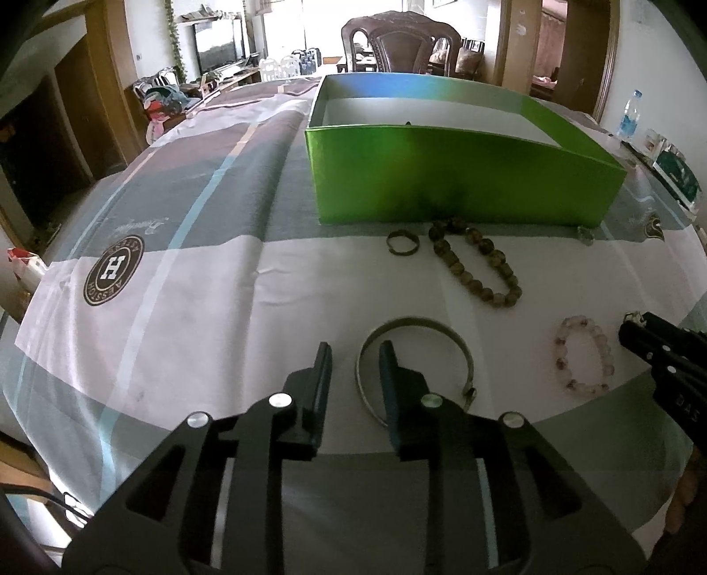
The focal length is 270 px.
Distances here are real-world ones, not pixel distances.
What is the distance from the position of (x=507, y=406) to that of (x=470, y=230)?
0.392 feet

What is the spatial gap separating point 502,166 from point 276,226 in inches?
6.56

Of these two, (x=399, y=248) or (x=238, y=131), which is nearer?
(x=399, y=248)

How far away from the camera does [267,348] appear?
13.6cm

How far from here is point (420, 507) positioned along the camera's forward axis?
85 millimetres

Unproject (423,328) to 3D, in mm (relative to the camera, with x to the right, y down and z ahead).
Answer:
(37, 26, 141)

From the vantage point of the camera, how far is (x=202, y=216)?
21.0 cm

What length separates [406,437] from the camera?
65mm

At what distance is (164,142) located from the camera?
37.1cm

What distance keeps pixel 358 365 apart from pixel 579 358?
0.454 ft

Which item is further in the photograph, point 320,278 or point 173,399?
point 320,278

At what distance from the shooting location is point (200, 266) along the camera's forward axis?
0.567 ft

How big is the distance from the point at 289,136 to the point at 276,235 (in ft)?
0.60

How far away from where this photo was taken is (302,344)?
0.14 metres

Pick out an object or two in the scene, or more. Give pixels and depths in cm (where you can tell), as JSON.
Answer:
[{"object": "small dark ring", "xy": [402, 242]}, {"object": "bright green box", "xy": [459, 177], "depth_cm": 15.9}, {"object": "table", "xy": [198, 310], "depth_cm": 15.0}, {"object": "round dark emblem", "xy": [113, 271]}, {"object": "pale pink bead bracelet", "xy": [585, 361]}, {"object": "thin silver-grey bangle", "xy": [415, 327]}]

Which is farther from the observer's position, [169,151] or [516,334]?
[169,151]

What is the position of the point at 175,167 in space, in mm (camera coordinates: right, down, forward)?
(-240, -151, 286)

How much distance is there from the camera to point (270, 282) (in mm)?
163
